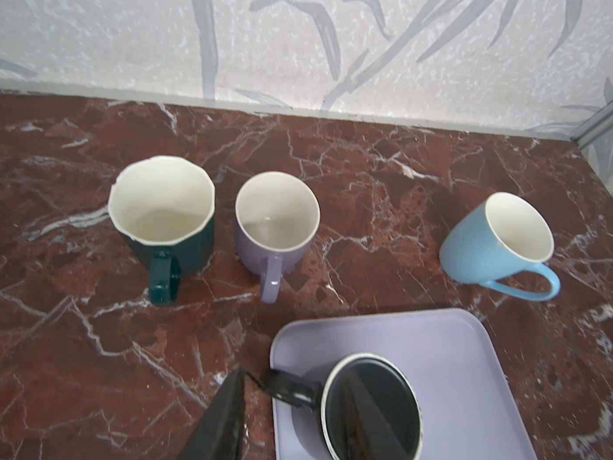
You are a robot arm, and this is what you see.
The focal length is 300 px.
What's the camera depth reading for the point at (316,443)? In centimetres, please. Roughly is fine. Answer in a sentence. The scene depth at the point at (316,443) is 26 centimetres.
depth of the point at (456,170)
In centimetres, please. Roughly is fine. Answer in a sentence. The point at (456,170) is at a depth of 53 centimetres.
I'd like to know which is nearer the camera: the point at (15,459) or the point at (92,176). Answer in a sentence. In the comparison between the point at (15,459) and the point at (92,176), the closer to the camera is the point at (15,459).
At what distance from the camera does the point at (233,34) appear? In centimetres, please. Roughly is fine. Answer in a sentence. The estimated depth of the point at (233,34) from the camera is 41 centimetres.
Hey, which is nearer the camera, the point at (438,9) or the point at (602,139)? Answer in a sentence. From the camera's viewpoint, the closer of the point at (438,9) and the point at (602,139) is the point at (438,9).
